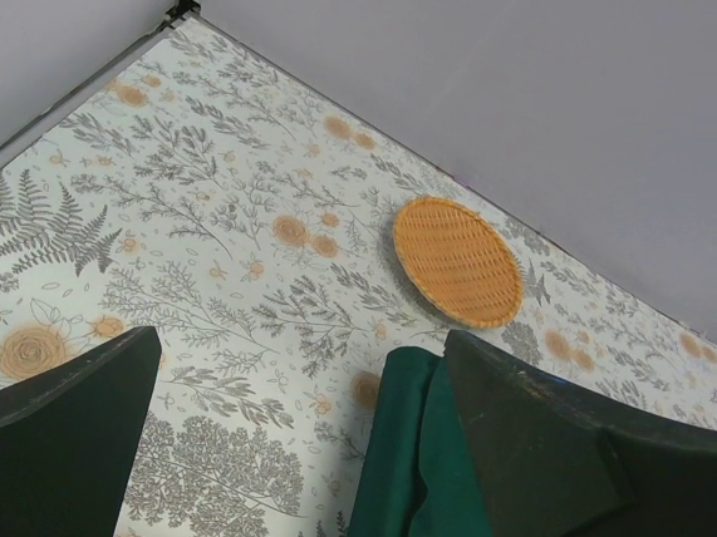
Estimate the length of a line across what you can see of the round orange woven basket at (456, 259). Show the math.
Actual span ≈ 17.7 cm
Edge pixels: (404, 207), (514, 317)
Apparent span = √((514 − 404)² + (317 − 207)²) = 156 px
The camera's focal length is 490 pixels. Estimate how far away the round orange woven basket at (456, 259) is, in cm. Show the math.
Distance = focal length × actual span ÷ apparent span = 490 × 17.7 ÷ 156 = 55.6 cm
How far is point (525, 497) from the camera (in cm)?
9.7
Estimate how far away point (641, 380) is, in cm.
62.7
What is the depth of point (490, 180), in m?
0.704
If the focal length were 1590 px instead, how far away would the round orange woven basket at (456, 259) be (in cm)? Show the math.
Distance = focal length × actual span ÷ apparent span = 1590 × 17.7 ÷ 156 = 180.4 cm
